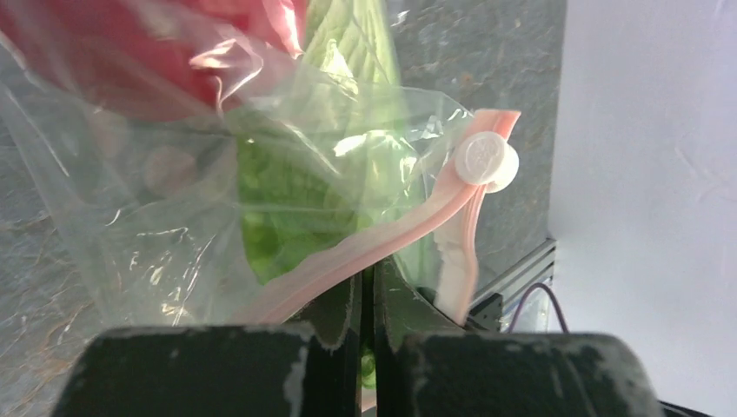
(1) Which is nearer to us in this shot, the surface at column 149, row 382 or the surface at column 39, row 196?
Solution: The surface at column 149, row 382.
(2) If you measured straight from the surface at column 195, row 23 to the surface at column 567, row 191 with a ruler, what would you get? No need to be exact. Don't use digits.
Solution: Sixty-one centimetres.
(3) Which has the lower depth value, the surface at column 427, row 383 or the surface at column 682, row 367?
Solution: The surface at column 427, row 383.
